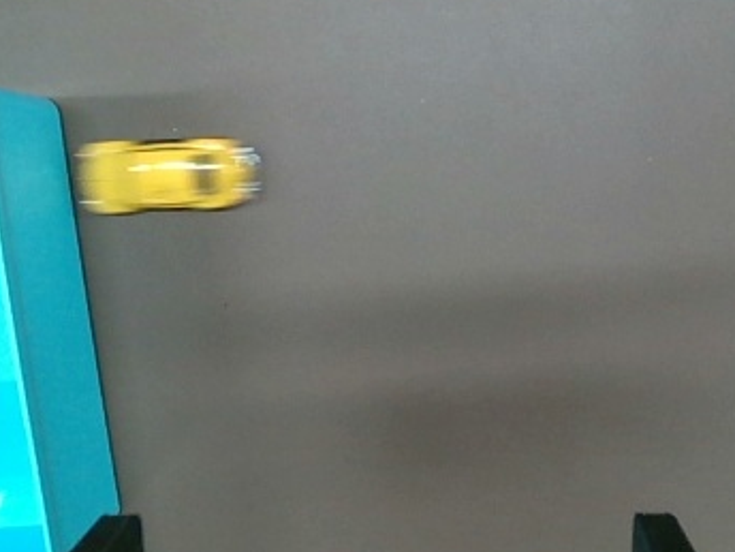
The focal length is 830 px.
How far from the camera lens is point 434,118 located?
0.526m

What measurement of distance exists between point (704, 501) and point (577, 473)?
0.086 m

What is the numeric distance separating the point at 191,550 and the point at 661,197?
40.8 cm

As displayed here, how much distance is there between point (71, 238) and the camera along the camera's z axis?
1.852ft

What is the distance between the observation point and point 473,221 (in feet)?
1.756

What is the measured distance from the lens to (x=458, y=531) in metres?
0.580

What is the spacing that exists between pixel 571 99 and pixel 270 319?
0.247 m

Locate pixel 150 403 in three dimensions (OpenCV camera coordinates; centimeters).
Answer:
(-14.9, 8.7, 59.8)

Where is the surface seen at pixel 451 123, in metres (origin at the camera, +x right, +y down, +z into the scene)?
(0.055, -0.099, 0.525)

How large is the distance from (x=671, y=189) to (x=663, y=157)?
2.1 centimetres

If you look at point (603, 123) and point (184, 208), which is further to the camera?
point (184, 208)

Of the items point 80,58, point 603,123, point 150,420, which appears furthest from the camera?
point 150,420

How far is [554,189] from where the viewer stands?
52.2 centimetres

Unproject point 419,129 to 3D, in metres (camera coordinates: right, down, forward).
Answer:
(0.034, -0.095, 0.529)

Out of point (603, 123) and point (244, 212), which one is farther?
point (244, 212)

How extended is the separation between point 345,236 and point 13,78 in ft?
0.808

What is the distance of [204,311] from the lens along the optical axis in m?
0.578

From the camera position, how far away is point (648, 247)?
520 mm

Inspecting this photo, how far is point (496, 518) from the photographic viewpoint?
1.881 ft

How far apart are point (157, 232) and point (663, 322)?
34.2 centimetres

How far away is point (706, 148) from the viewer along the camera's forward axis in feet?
1.646

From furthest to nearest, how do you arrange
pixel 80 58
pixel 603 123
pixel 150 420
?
pixel 150 420 > pixel 80 58 > pixel 603 123

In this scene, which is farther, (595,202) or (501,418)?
(501,418)
